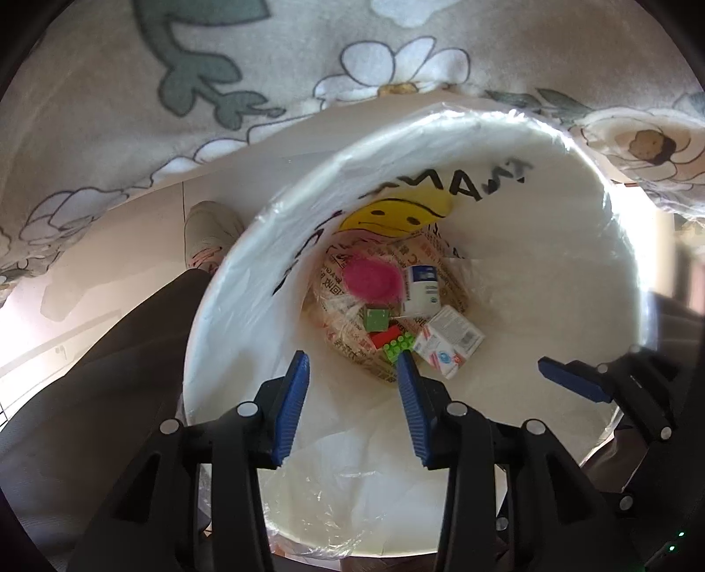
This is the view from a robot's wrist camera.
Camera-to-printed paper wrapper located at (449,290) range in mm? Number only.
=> 324
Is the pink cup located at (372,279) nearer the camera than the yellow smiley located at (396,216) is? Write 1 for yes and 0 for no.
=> 0
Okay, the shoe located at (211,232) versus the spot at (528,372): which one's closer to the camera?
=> spot at (528,372)
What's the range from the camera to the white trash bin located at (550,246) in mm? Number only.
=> 140
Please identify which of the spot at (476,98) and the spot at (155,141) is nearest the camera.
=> spot at (155,141)
